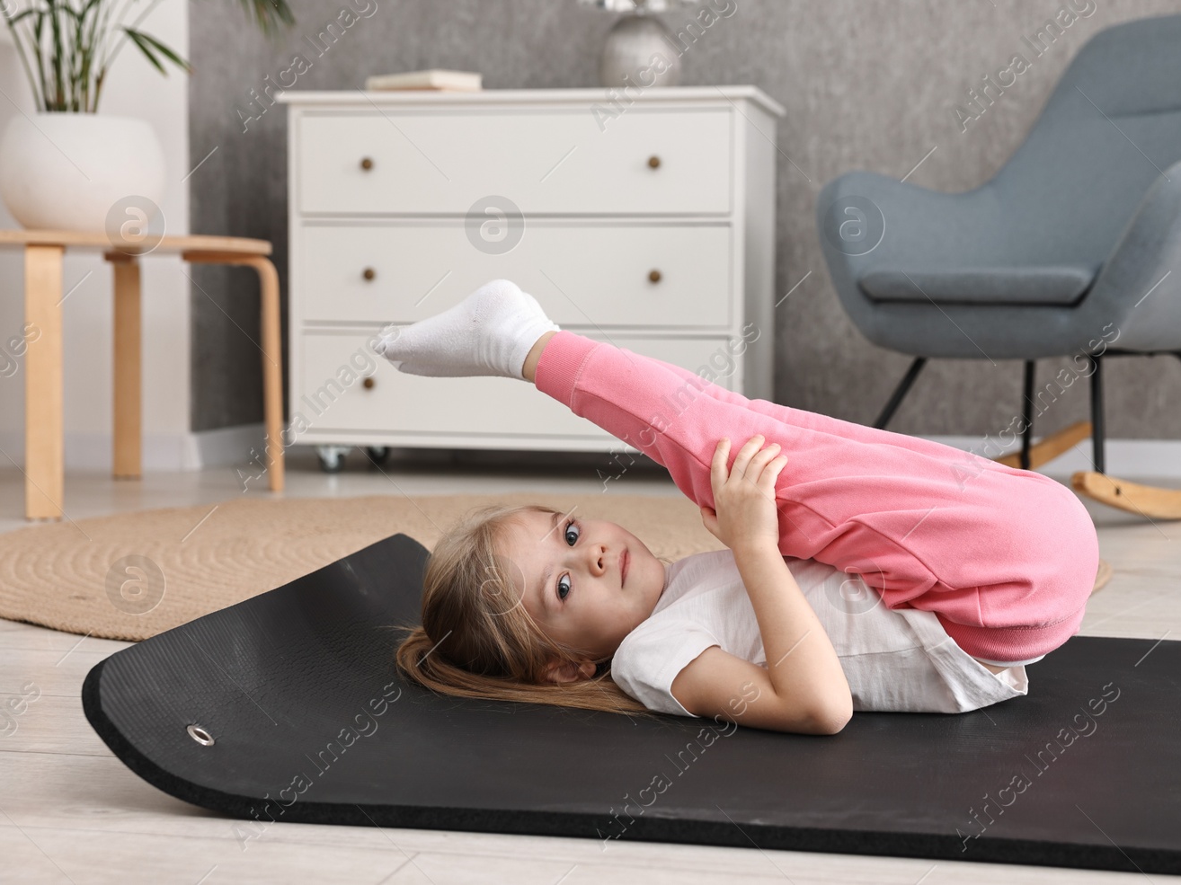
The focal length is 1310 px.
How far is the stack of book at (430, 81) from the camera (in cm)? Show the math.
Endpoints: (366, 80), (482, 80)
Actual size ≈ 25.9 cm
Apparent size = 482 - 366 = 116 px
Depth = focal length * actual size / apparent size = 1310 * 25.9 / 116 = 292.5 cm
